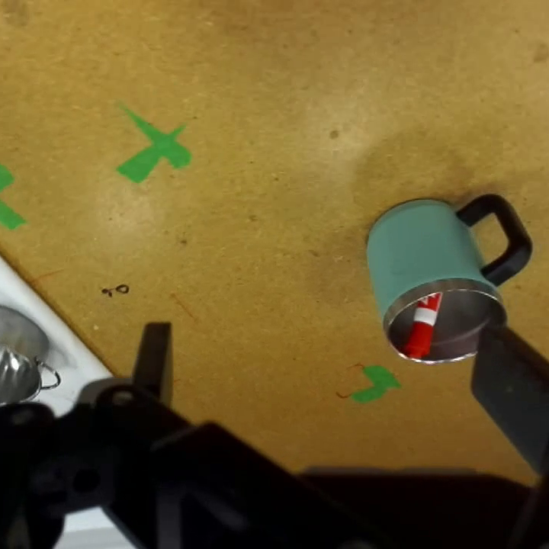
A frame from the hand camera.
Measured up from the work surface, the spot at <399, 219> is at 2.3 centimetres.
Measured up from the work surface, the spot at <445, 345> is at 10.1 centimetres.
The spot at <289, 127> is 0.0 centimetres above the work surface.
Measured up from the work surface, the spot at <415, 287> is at 10.4 centimetres.
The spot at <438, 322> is 8.4 centimetres above the work surface.
